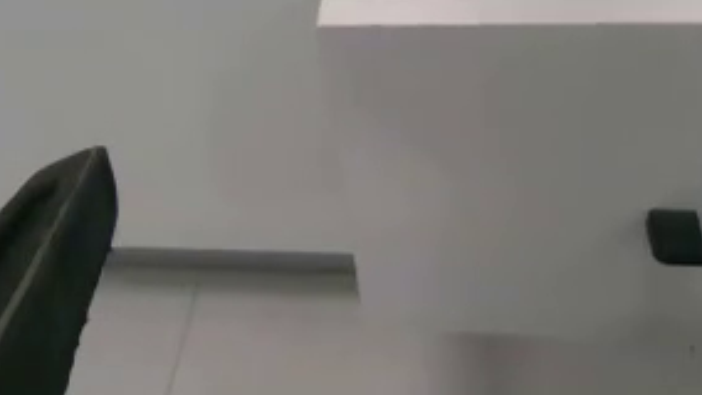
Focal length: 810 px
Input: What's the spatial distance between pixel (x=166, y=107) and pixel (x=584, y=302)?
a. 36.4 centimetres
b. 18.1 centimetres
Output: a
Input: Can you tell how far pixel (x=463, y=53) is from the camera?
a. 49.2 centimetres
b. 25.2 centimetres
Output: b
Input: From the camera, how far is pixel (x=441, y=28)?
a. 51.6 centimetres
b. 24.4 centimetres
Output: b
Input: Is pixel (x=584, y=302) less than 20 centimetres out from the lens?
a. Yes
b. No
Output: b
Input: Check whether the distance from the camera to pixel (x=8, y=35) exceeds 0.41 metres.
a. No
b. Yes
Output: b
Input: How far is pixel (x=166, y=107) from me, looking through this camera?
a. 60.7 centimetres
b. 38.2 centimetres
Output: a
